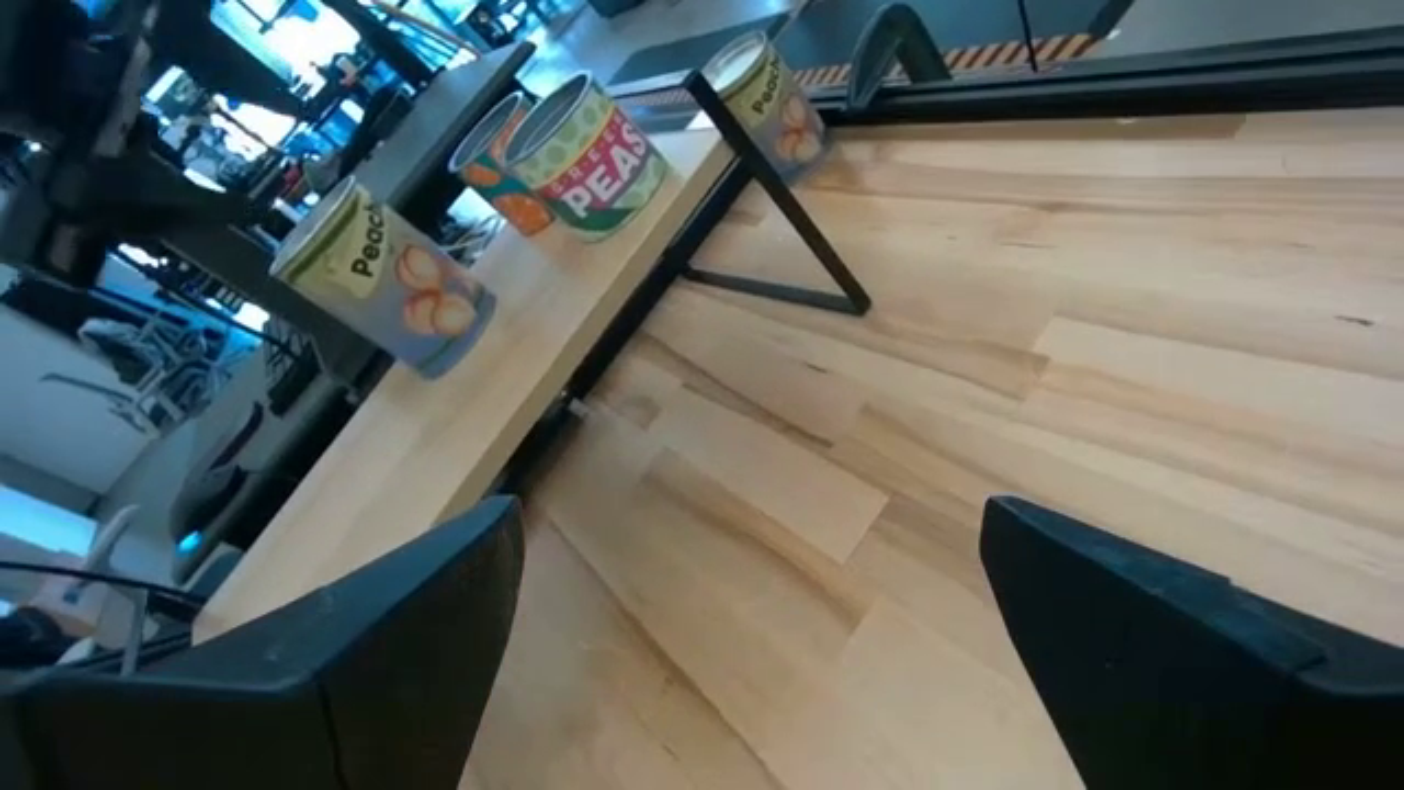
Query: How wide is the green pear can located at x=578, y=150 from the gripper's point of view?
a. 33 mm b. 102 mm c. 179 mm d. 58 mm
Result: d.
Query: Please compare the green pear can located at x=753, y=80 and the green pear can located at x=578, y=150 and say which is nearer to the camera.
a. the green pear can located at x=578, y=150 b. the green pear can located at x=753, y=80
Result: a.
